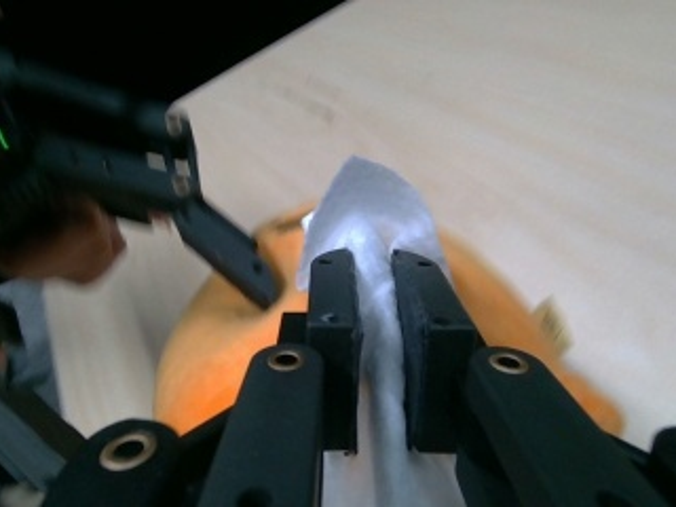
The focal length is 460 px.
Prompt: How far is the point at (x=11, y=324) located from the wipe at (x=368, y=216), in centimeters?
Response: 11.9 cm

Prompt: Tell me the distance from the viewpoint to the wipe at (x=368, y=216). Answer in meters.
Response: 0.130 m

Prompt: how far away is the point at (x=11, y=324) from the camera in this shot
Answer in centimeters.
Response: 14.4 cm

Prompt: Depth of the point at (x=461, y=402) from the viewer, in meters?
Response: 0.074 m

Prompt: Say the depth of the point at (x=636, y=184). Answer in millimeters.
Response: 246 mm

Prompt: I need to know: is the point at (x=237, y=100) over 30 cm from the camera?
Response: yes

